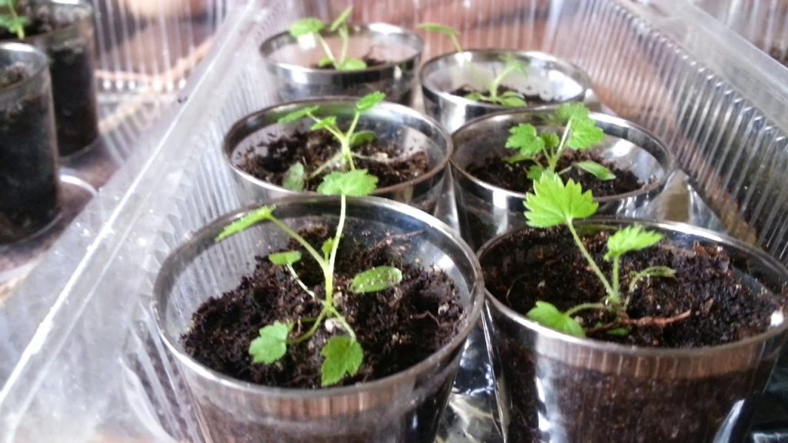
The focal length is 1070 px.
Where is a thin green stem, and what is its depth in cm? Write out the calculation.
Location: (591, 261)
Edges: (566, 223), (613, 296)
Span in pixels = √((613 − 566)² + (296 − 223)²) = 87 px
Physical span ≈ 1.9 cm
Depth = focal length × physical span / span in pixels = 1070 × 1.9 / 87 = 23.4 cm
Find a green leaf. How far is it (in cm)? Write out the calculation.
Location: (557, 201)
Edges: (525, 203), (596, 201)
Span in pixels = √((596 − 525)² + (203 − 201)²) = 71 px
Physical span ≈ 1.6 cm
Depth = focal length × physical span / span in pixels = 1070 × 1.6 / 71 = 24.1 cm
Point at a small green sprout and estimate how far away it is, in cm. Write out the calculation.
Location: (362, 283)
Edges: (322, 384), (331, 172)
Span in pixels = √((331 − 322)² + (384 − 172)²) = 212 px
Physical span ≈ 4.5 cm
Depth = focal length × physical span / span in pixels = 1070 × 4.5 / 212 = 22.7 cm
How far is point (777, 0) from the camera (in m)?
0.35
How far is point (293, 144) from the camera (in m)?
0.32
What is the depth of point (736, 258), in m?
0.24
